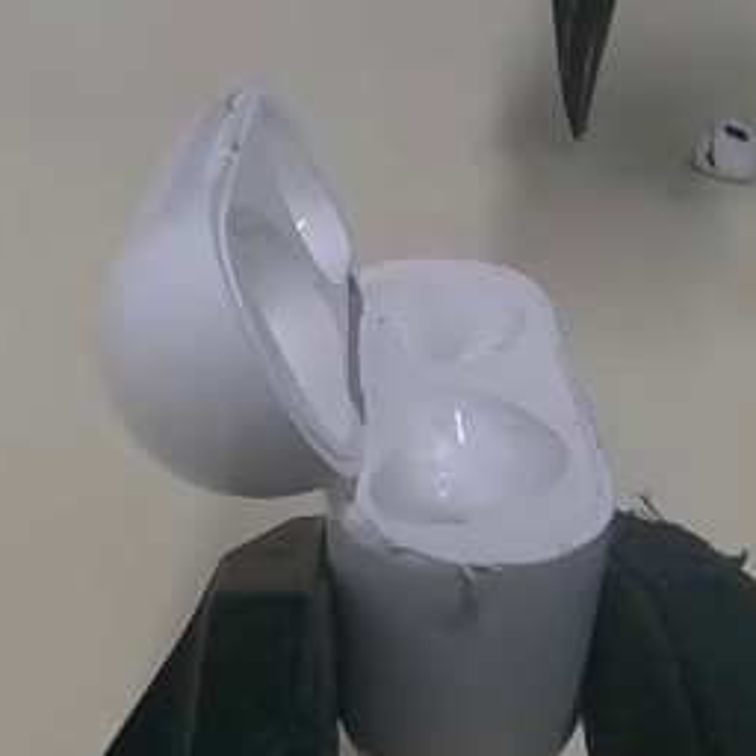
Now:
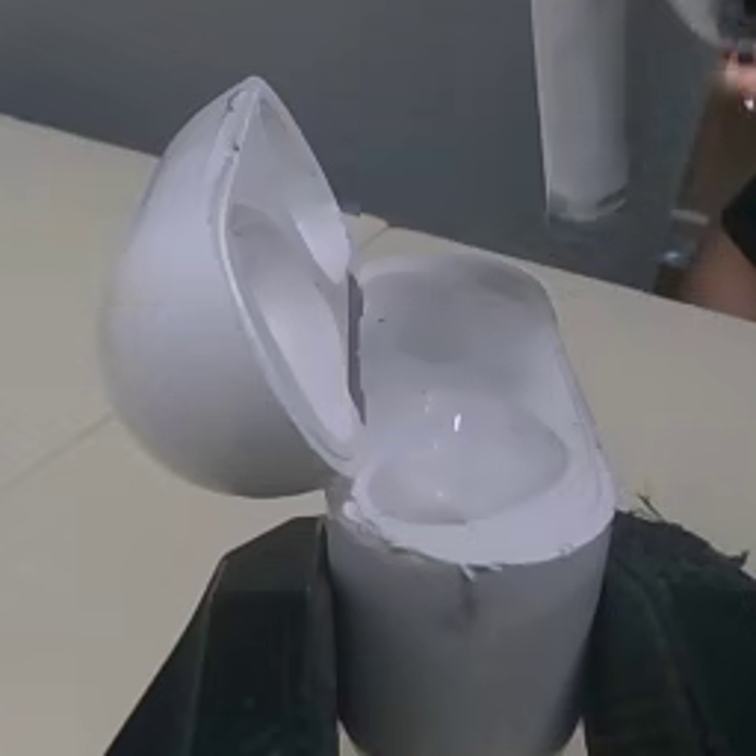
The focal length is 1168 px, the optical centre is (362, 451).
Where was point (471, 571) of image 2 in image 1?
moved
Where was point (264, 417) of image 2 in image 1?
moved
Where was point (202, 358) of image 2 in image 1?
moved
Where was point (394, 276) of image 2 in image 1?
moved
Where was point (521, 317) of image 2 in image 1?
moved
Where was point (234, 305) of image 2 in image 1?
moved
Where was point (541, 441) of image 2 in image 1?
moved
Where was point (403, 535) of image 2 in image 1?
moved
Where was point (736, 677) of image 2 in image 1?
on the gripper
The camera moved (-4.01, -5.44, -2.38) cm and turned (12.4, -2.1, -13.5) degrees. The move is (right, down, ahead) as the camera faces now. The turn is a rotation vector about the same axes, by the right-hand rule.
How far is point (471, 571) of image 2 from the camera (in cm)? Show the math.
In image 1: it moved, so can't triangulate
Depth by eye ≈ 7.4 cm
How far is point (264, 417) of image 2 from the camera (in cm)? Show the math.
In image 1: it moved, so can't triangulate
Depth by eye ≈ 8.0 cm
